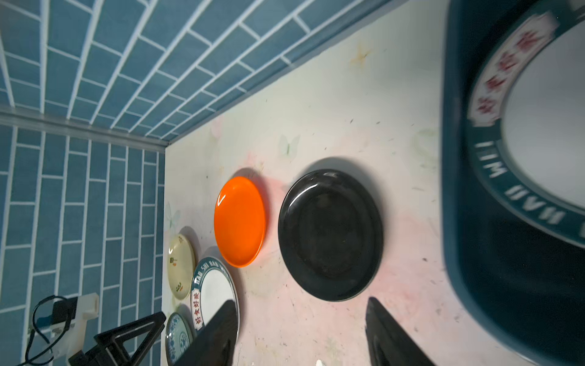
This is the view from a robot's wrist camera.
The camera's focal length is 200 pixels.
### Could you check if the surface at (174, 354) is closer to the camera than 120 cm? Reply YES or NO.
YES.

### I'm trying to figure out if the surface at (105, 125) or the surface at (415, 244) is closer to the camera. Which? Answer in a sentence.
The nearer to the camera, of the surface at (105, 125) and the surface at (415, 244), is the surface at (415, 244).

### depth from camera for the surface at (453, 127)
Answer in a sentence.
The image puts the surface at (453, 127) at a depth of 14.0 cm.

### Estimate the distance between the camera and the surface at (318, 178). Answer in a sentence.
The distance from the camera to the surface at (318, 178) comes out to 27.6 cm.

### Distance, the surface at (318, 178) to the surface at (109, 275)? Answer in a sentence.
Going straight from the surface at (318, 178) to the surface at (109, 275) covers 66.9 cm.

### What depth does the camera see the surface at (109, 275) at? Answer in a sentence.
Seen from the camera, the surface at (109, 275) lies at a depth of 57.2 cm.

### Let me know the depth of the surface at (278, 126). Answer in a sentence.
The distance between the lens and the surface at (278, 126) is 34.9 cm.

